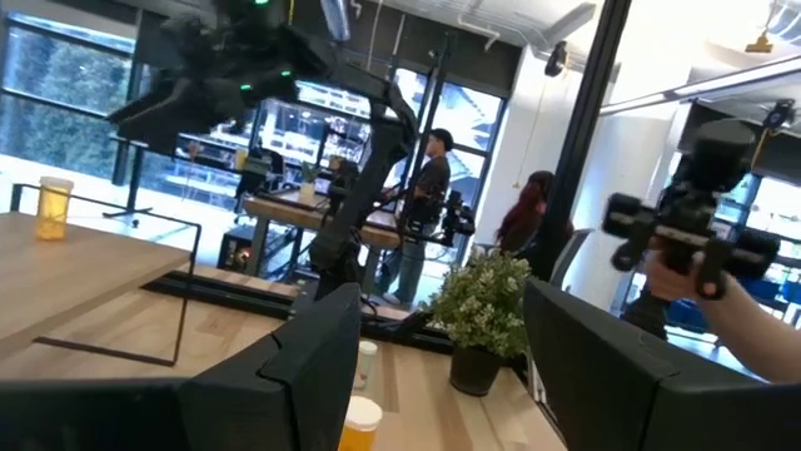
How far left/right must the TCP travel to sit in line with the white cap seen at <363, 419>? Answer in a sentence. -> It's 50mm left.
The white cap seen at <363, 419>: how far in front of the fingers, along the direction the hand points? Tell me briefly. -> Something like 202mm.
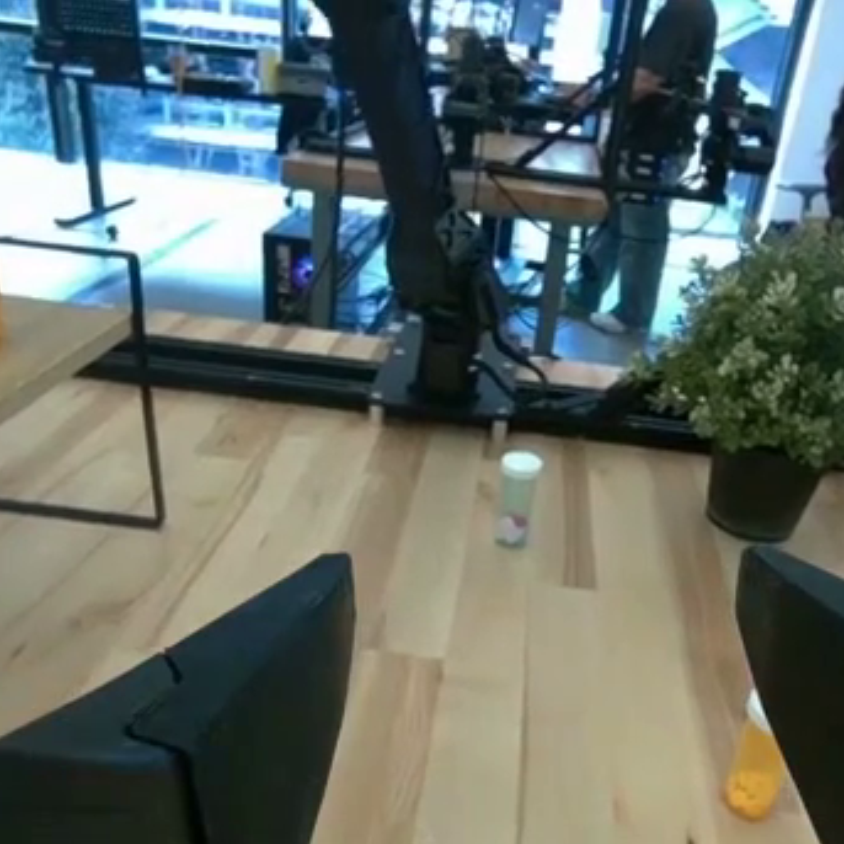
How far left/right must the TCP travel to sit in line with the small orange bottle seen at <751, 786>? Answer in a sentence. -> It's 117mm right.
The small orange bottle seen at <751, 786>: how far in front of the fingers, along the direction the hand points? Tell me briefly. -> Something like 194mm.
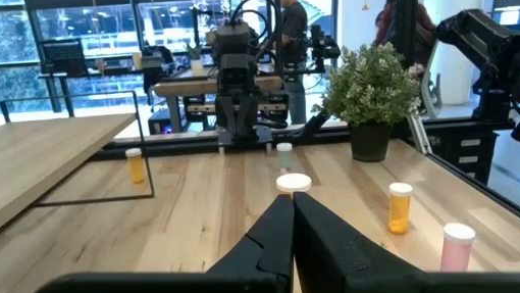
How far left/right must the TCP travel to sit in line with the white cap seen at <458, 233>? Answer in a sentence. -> It's 178mm right.
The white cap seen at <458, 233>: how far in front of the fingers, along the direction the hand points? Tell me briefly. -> Something like 169mm.
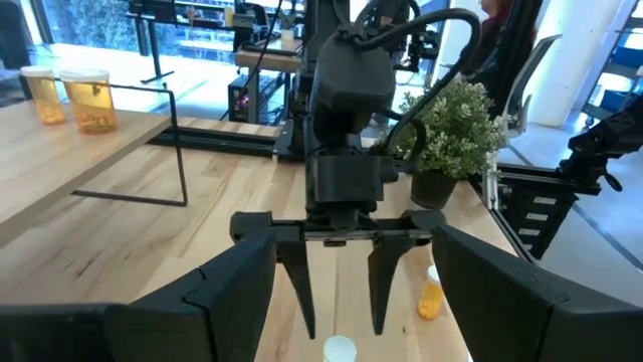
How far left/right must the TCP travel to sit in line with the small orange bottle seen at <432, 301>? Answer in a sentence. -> It's 110mm right.
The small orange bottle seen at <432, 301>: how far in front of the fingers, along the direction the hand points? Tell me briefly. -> Something like 201mm.
